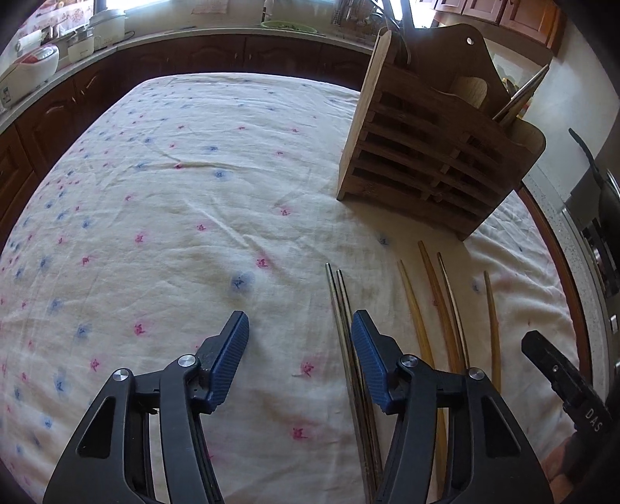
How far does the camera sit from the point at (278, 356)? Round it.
Estimated at 12 cm.

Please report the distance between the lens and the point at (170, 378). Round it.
Looks like 6 cm.

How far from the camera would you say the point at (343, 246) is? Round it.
About 16 cm.

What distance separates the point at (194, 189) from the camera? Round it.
17 cm.

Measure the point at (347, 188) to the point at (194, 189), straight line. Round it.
Best guess: 12 cm.

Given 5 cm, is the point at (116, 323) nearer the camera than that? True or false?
false

